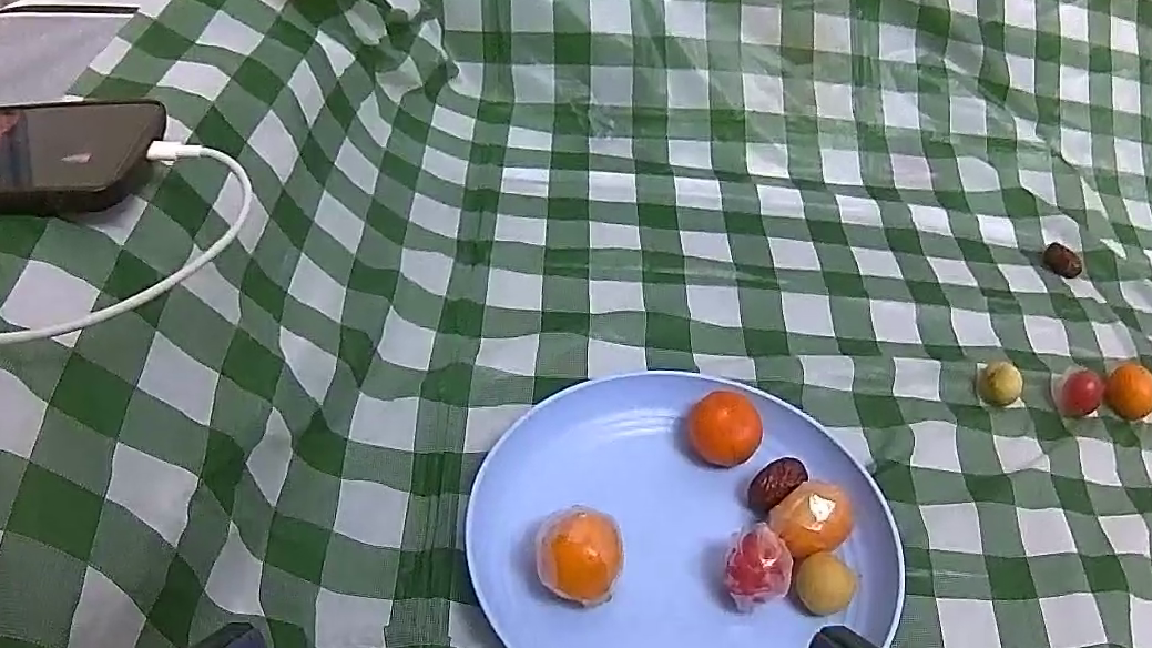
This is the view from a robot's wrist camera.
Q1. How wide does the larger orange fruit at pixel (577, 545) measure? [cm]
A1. 3.7

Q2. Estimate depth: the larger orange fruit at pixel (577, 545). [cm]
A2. 33.3

